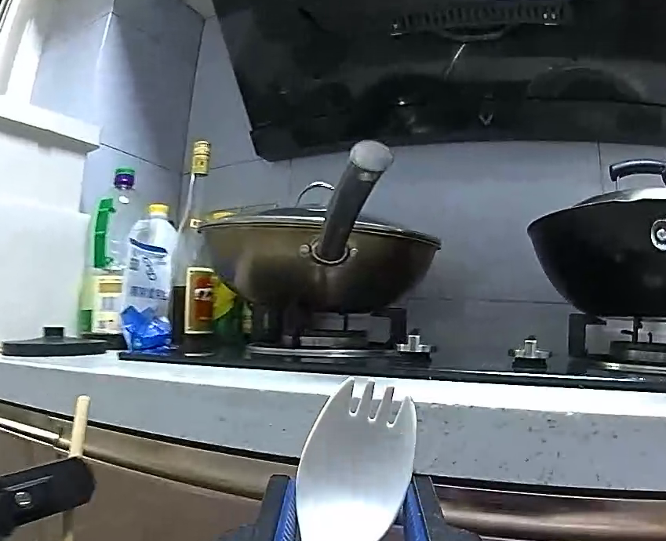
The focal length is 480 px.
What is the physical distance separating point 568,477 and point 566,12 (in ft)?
1.82

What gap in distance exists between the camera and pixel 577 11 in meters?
0.50

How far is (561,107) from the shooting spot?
71.3cm

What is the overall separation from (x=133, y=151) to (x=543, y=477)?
3.135 ft

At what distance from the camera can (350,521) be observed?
4.19 inches

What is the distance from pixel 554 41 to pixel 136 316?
0.75 meters

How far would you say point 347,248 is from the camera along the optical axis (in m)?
0.51

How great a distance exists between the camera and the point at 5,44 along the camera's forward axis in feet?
2.97

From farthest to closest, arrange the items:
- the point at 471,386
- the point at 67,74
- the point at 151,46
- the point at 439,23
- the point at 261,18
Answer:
the point at 151,46
the point at 67,74
the point at 261,18
the point at 439,23
the point at 471,386

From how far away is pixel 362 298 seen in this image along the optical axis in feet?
1.93

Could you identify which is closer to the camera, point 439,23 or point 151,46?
point 439,23

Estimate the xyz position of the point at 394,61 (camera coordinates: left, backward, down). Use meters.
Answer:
(-0.098, -0.761, -0.358)

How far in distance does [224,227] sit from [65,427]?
286 mm

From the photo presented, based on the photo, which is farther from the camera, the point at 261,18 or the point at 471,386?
the point at 261,18

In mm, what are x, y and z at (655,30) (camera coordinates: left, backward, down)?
(-483, -564, -407)

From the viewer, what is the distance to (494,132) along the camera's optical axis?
2.549 feet

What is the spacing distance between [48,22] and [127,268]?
812 millimetres

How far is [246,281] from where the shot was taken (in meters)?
0.60

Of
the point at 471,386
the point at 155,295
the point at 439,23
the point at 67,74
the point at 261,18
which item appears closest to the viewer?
the point at 471,386

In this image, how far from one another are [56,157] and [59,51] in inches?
17.11

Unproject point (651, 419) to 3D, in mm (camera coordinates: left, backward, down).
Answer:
(-165, -202, 69)

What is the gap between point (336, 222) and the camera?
0.43m

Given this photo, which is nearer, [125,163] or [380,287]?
[380,287]
